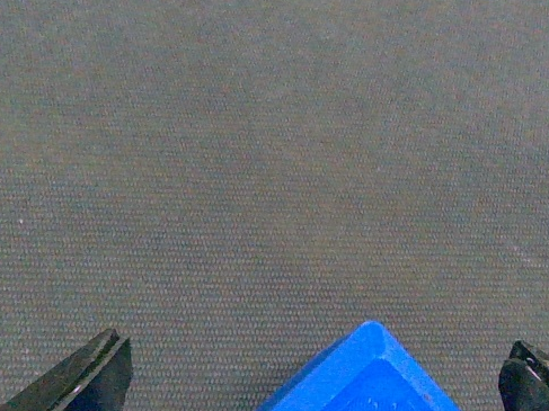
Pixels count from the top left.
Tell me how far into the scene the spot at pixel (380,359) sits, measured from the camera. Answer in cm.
8.6
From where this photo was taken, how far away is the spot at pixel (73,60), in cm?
21.6
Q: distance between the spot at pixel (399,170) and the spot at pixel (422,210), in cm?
2.0
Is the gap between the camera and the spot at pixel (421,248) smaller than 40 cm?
Yes.
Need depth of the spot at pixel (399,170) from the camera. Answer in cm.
19.7
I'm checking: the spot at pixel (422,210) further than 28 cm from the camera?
No.
